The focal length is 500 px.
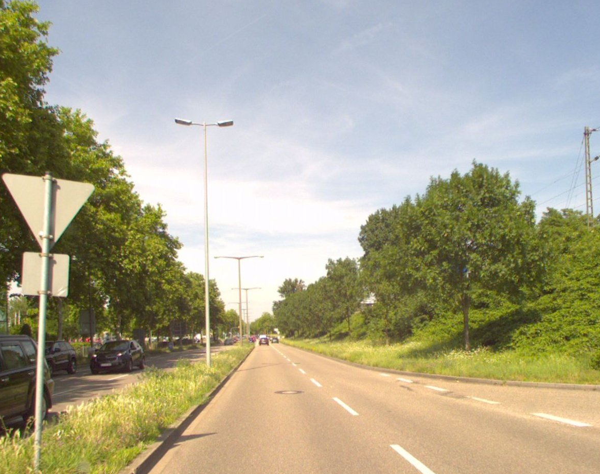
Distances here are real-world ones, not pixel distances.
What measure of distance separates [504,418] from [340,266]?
42996mm

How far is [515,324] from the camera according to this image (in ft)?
73.4

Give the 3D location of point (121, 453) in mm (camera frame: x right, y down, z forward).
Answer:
(-1958, 2321, 5155)

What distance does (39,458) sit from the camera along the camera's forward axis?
4519 millimetres

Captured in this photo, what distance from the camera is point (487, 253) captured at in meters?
20.1

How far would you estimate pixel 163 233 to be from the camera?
5041 centimetres

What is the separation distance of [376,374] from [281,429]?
11767 mm

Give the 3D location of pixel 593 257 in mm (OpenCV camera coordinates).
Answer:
(14805, 1027, 25085)

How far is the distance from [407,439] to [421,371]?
12409 mm

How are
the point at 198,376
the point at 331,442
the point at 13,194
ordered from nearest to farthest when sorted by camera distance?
the point at 13,194
the point at 331,442
the point at 198,376

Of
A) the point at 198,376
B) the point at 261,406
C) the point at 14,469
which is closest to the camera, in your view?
the point at 14,469

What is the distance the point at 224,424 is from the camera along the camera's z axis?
8021 millimetres

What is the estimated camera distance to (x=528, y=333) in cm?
2118

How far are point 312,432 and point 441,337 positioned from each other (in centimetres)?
2422

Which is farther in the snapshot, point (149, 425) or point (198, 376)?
point (198, 376)

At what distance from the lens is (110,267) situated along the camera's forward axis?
1310 inches

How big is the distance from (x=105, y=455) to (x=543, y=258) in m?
19.3

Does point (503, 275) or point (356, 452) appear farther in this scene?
point (503, 275)

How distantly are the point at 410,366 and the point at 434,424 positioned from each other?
12106 mm

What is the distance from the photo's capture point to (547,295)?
80.5 ft

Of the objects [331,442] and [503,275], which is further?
[503,275]

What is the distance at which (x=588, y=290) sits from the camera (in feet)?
74.1

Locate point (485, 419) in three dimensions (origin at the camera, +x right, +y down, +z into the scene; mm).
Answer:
(3140, 3016, 7952)
